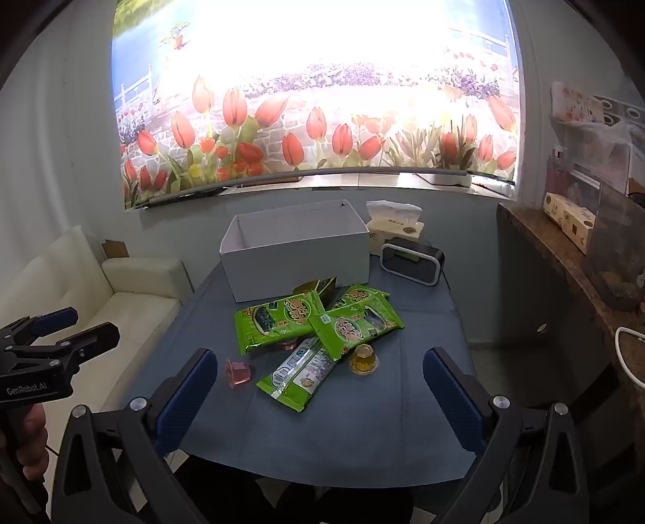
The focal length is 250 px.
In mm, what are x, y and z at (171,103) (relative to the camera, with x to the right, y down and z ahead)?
(-473, -569, 545)

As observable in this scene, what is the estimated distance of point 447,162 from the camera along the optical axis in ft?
2.02

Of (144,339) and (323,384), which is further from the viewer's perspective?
(144,339)

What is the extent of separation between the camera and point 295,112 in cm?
57.2

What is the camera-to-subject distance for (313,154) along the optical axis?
0.65 m

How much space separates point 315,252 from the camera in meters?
0.46

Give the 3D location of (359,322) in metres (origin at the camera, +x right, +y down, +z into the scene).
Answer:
(0.065, 0.068, 0.383)

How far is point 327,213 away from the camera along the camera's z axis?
0.62 m

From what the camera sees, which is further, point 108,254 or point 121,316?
point 108,254

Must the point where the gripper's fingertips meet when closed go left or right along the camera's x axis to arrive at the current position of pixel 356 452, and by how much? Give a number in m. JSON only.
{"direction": "right", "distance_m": 0.046}

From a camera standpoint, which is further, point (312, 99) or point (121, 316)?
point (121, 316)

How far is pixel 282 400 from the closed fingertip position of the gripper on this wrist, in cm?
22.4

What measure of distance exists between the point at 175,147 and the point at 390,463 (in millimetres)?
956

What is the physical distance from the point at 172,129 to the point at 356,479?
970 mm

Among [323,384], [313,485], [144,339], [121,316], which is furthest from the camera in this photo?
[121,316]

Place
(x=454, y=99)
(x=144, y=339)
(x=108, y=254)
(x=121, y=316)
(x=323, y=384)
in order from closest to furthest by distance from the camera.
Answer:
(x=323, y=384)
(x=454, y=99)
(x=144, y=339)
(x=121, y=316)
(x=108, y=254)

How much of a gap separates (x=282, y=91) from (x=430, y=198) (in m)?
0.53

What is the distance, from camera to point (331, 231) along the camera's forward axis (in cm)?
64.9

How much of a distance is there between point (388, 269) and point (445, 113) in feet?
1.63

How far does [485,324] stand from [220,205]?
1169mm

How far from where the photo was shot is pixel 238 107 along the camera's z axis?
565mm

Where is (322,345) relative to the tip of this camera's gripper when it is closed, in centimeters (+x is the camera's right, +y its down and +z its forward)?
(0.6, 6.5, 24.6)

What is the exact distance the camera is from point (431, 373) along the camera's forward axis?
94 mm

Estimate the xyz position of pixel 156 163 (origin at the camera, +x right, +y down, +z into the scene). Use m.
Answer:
(-0.572, -0.412, 0.671)

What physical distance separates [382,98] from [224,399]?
764 millimetres

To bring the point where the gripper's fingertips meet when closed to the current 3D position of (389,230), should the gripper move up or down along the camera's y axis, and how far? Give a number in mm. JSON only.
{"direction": "up", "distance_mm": 148}

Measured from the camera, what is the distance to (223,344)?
0.41 m
